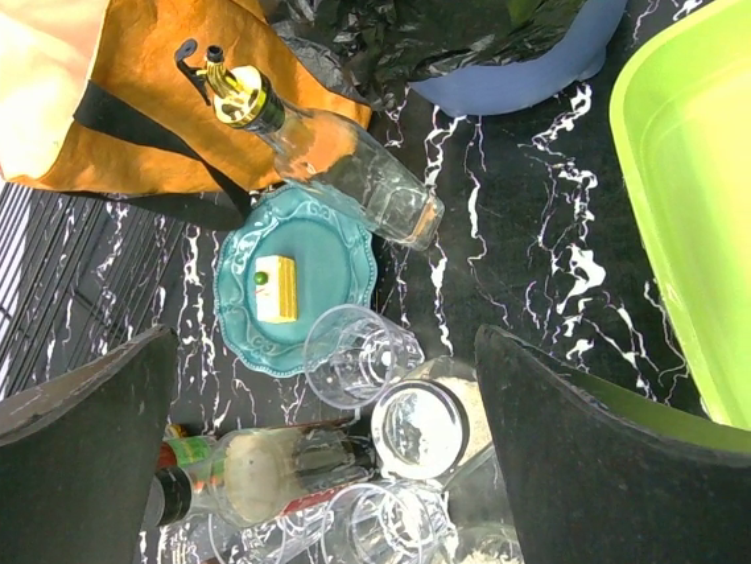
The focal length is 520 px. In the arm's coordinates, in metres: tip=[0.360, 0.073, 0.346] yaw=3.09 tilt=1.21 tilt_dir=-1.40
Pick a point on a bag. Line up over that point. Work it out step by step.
Bag: at (89, 108)
Going straight down, the gripper lands at: (540, 390)
Error right in the picture ≈ -0.245 m
Error up in the picture ≈ 0.199 m
Picture right, in the arm's axes = (cos(yaw), sin(yaw)) = (cos(3.09), sin(3.09)) = (-0.999, 0.052)
Picture up, in the arm's axes = (-sin(yaw), cos(yaw)) = (-0.052, -0.999)
Move = error right * picture right + error up * picture up = -0.245 * (-0.999, 0.052) + 0.199 * (-0.052, -0.999) = (0.234, -0.212) m
Target = tip + move = (0.360, 0.073) + (0.234, -0.212) = (0.594, -0.139) m
Length of the move = sqrt(0.234^2 + (-0.212)^2) = 0.316 m
Lined up already (within 0.02 m)? 0.316 >= 0.02, so no
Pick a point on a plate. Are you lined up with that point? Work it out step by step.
Plate: at (292, 226)
Going straight down, the gripper lands at: (540, 390)
Error right in the picture ≈ -0.235 m
Error up in the picture ≈ 0.185 m
Picture right, in the arm's axes = (cos(yaw), sin(yaw)) = (cos(3.09), sin(3.09)) = (-0.999, 0.052)
Picture up, in the arm's axes = (-sin(yaw), cos(yaw)) = (-0.052, -0.999)
Move = error right * picture right + error up * picture up = -0.235 * (-0.999, 0.052) + 0.185 * (-0.052, -0.999) = (0.225, -0.197) m
Target = tip + move = (0.360, 0.073) + (0.225, -0.197) = (0.585, -0.124) m
Length of the move = sqrt(0.225^2 + (-0.197)^2) = 0.299 m
Lined up (within 0.02 m)? 0.299 >= 0.02, so no
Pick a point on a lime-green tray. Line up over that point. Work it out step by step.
Lime-green tray: at (681, 94)
Going straight down, the gripper lands at: (540, 390)
Error right in the picture ≈ 0.133 m
Error up in the picture ≈ 0.213 m
Picture right, in the arm's axes = (cos(yaw), sin(yaw)) = (cos(3.09), sin(3.09)) = (-0.999, 0.052)
Picture up, in the arm's axes = (-sin(yaw), cos(yaw)) = (-0.052, -0.999)
Move = error right * picture right + error up * picture up = 0.133 * (-0.999, 0.052) + 0.213 * (-0.052, -0.999) = (-0.144, -0.206) m
Target = tip + move = (0.360, 0.073) + (-0.144, -0.206) = (0.216, -0.133) m
Length of the move = sqrt((-0.144)^2 + (-0.206)^2) = 0.251 m
Lined up already (within 0.02 m)? 0.251 >= 0.02, so no
